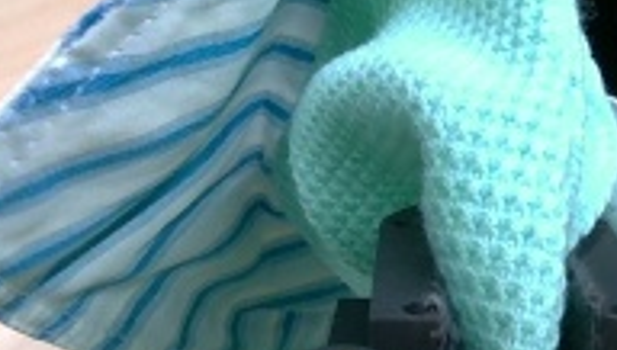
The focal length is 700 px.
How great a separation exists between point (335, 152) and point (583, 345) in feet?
0.136

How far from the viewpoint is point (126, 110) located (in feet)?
0.365

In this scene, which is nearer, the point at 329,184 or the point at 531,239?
the point at 531,239

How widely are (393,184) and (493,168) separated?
0.020 meters

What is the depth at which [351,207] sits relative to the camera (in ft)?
0.330

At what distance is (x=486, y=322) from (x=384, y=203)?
26mm

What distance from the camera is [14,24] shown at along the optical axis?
45.0 centimetres

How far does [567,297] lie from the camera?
81 mm

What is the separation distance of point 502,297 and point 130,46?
0.063 metres

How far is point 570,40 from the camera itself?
0.082m

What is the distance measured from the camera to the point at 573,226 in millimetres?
85

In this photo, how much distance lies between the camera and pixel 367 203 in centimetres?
9.9

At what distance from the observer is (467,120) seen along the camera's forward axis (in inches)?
3.13

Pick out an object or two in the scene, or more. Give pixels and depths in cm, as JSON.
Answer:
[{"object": "green fabric", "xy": [454, 136], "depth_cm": 8.0}]

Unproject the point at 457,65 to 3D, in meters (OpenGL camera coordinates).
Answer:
(0.018, 0.013, -0.083)

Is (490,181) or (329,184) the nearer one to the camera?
(490,181)

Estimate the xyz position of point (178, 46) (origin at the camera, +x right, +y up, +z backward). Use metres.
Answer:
(-0.019, 0.019, -0.109)
